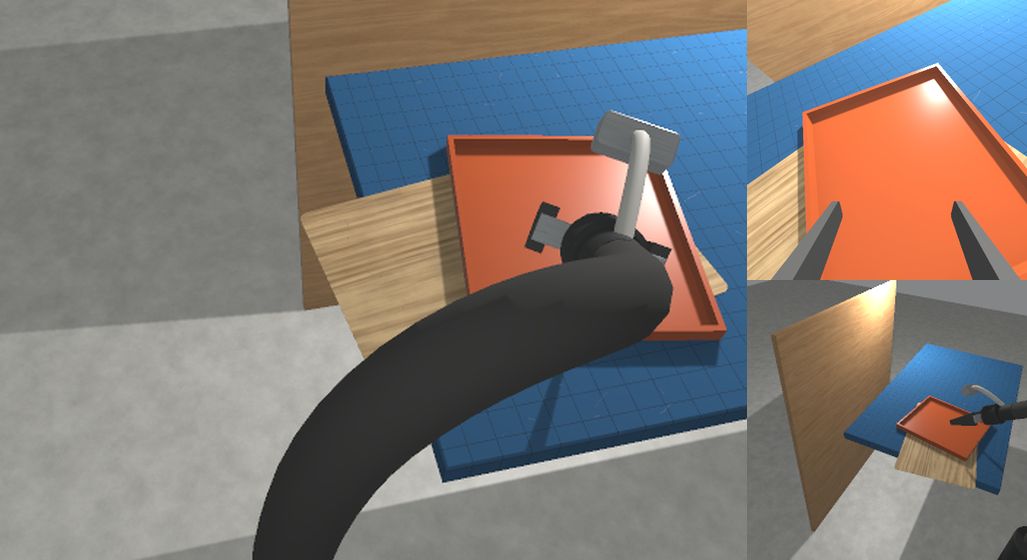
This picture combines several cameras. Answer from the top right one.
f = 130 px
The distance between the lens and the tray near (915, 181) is 5.9 in.
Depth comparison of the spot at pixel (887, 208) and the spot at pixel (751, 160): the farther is the spot at pixel (751, 160).
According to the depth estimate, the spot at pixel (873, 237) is 5.4 in from the camera.
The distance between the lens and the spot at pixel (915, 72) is 8.3 in.
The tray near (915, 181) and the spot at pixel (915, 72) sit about 6.8 in from each other.
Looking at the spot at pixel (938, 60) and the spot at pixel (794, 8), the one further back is the spot at pixel (794, 8).
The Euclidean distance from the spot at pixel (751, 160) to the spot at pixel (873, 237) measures 8.6 in.
